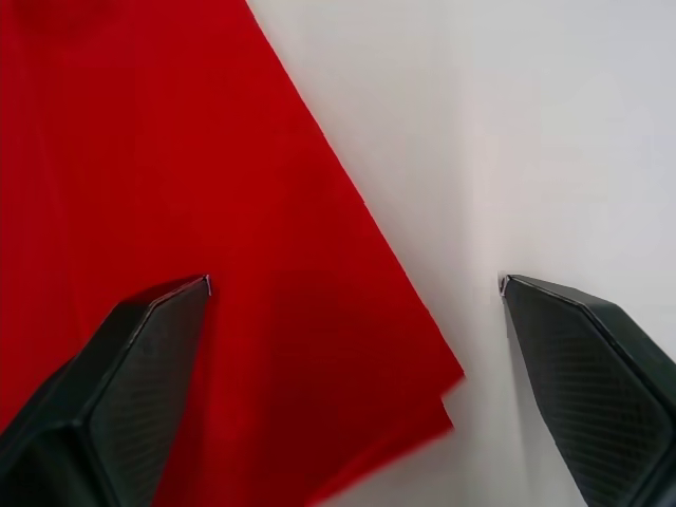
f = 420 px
Tell me how far into the scene the point at x=399, y=205 sits, measured from the camera. Answer: About 0.110 m
Quick one: depth of the point at x=595, y=302? Answer: About 0.072 m
What is the distance between the camera and the point at x=130, y=386? Answer: About 0.062 m
Let me know the depth of the point at x=439, y=317. Answer: About 0.102 m
the point at x=335, y=124 further from lens than the point at x=143, y=481
Reply YES or NO. Answer: YES
Tell me the distance from the viewpoint to the point at x=509, y=408. Answer: About 0.095 m
